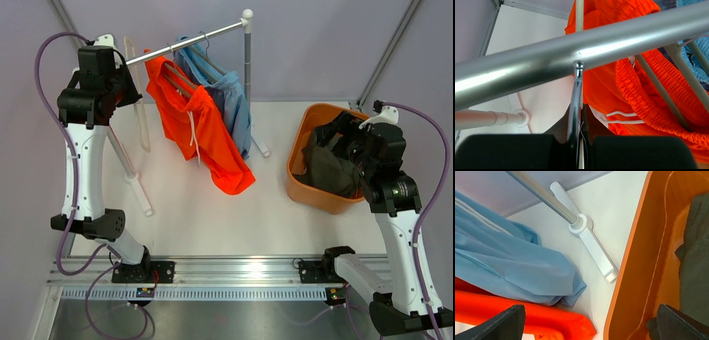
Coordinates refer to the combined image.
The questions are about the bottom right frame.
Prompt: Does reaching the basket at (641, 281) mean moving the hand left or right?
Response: Right.

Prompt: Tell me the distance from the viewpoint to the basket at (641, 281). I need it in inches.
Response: 16.4 inches.

